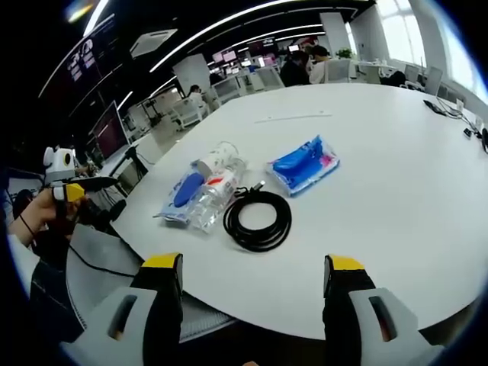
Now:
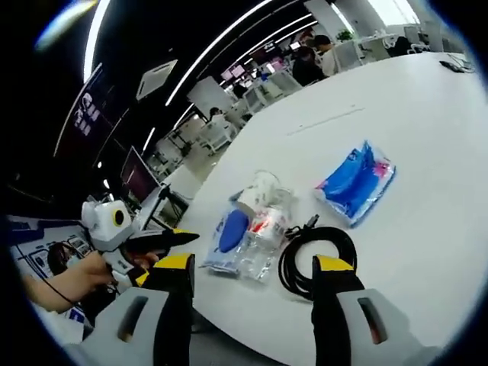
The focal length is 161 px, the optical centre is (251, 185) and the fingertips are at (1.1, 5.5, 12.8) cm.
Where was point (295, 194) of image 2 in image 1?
[248, 166]
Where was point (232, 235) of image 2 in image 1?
[187, 193]
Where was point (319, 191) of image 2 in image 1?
[270, 165]
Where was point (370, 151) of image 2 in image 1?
[320, 144]
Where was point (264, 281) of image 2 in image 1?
[209, 232]
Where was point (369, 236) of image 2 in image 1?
[305, 206]
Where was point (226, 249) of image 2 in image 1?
[179, 204]
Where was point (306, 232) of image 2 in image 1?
[251, 194]
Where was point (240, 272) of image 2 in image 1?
[189, 222]
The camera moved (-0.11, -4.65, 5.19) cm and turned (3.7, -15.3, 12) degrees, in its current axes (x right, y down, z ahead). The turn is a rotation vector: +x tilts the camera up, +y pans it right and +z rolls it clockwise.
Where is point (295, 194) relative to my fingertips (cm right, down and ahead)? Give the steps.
Match in image 1: (248, 166)
Lens distortion: small
With the camera's turn undone = (248, 166) rotated by (-3.7, 15.3, -12) degrees = (288, 173)
Parallax in y = 173 − 194 = -21 px
Pixels from centre = 173 − 185 = -12 px
Depth = (focal length × move down − pixels from centre × move ahead) / parallax = (161 × (-4.65) − (-12) × 5.19) / (-21) = (-748.65 − (-62.28)) / (-21) = -686.37 / (-21) = 32.7 cm
Right of the camera ≈ 9.2 cm
Down from the camera ≈ 1.8 cm
From the fingertips = (right, down, depth) − fingertips = (9.2, 1.8, 32.7) − (1.1, 5.5, 12.8) = (8.1, -3.7, 19.9) cm
If I closed now, would that point be between the fingertips? no
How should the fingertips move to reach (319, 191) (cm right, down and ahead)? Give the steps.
Match in image 1: (270, 165)
Lens distortion: small
With the camera's turn undone = (270, 165) rotated by (-3.7, 15.3, -12) degrees = (312, 166)
Parallax in y = 166 − 191 = -25 px
Pixels from centre = 166 − 185 = -19 px
Depth = (focal length × move down − pixels from centre × move ahead) / parallax = (161 × (-4.65) − (-19) × 5.19) / (-25) = (-748.65 − (-98.61)) / (-25) = -650.04 / (-25) = 26.0 cm
Right of the camera ≈ 11.9 cm
Down from the camera ≈ 0.9 cm
From the fingertips = (right, down, depth) − fingertips = (11.9, 0.9, 26.0) − (1.1, 5.5, 12.8) = (10.8, -4.6, 13.2) cm
If I closed now, would that point be between the fingertips? no
